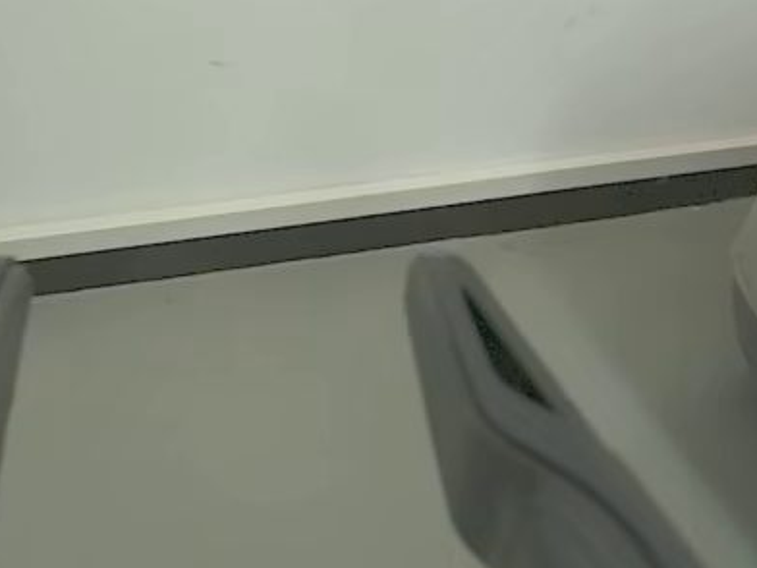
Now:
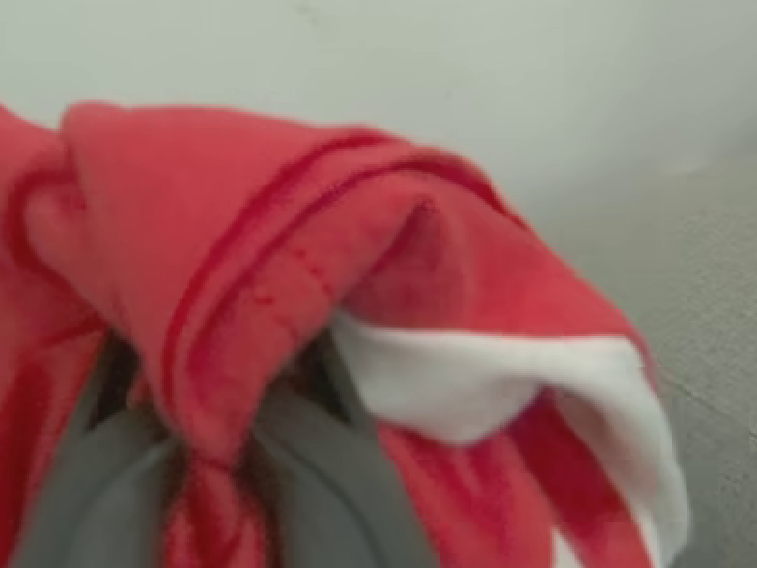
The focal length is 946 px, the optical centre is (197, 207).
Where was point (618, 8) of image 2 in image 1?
out of view
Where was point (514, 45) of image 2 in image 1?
out of view
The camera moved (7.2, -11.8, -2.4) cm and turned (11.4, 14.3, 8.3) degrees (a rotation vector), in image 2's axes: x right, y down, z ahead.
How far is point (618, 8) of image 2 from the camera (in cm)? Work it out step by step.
Same point in image 1: out of view, so can't triangulate
Depth by eye ~ 92.3 cm
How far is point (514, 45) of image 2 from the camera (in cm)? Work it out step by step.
Same point in image 1: out of view, so can't triangulate
Depth by eye ~ 86.8 cm
